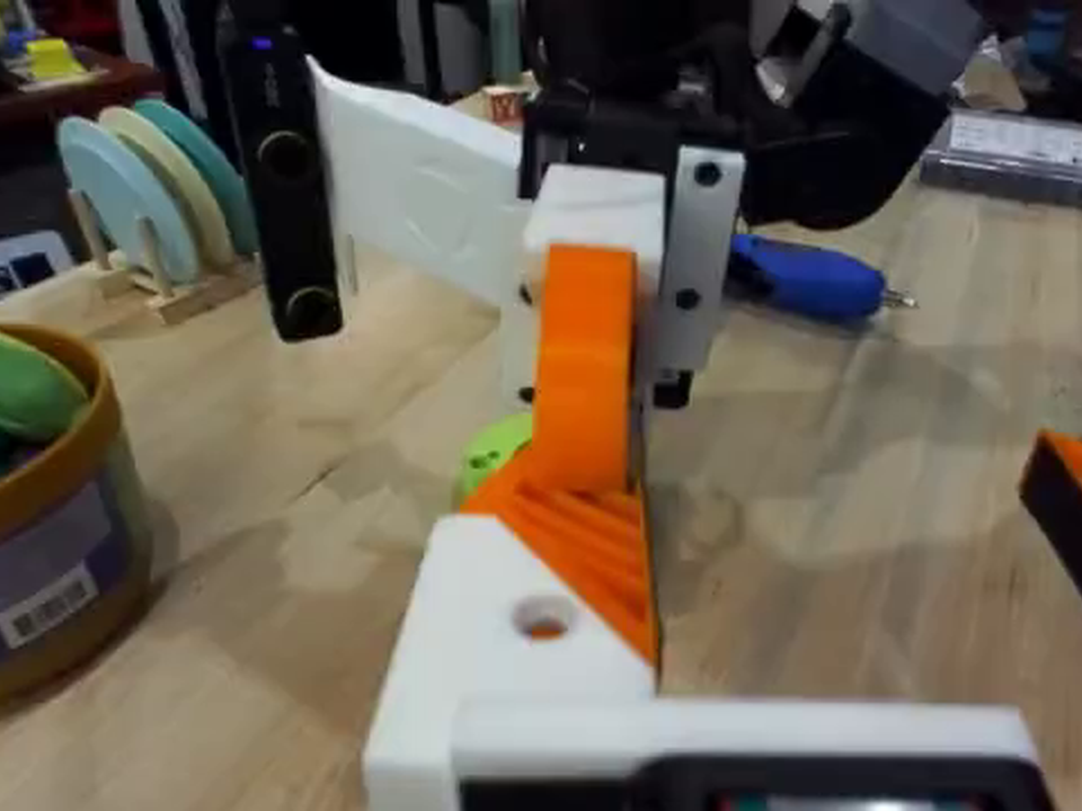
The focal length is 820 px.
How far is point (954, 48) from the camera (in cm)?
27.8
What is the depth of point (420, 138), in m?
0.265
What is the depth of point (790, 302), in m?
0.566
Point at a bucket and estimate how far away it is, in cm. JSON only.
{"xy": [30, 541], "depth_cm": 28.1}
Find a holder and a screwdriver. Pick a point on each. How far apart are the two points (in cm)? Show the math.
Holder: at (206, 293), depth ≈ 54.8 cm
Screwdriver: at (812, 275), depth ≈ 55.1 cm
Difference in the image plane ≈ 40.6 cm
Depth difference = 55.1 − 54.8 = 0.3 cm
Straight-line distance = √(difference in the image plane² + depth difference²) = √(40.6² + 0.3²) = 40.6 cm
